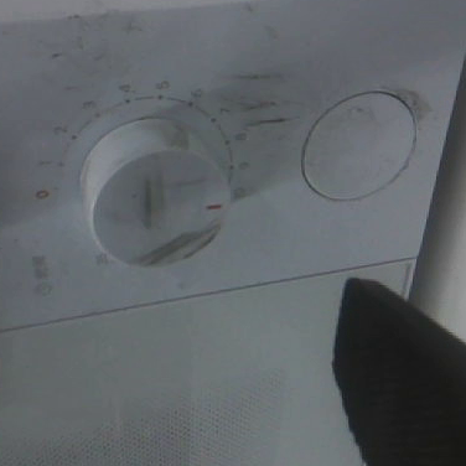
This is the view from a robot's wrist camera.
(1) To grasp the flat round button, what opening width is needed? Measure in centimeters.
Solution: 3.5 cm, roughly.
(2) Tell me the distance from the viewpoint to the flat round button. Measure in centimeters.
Solution: The camera is 18.0 cm from the flat round button.
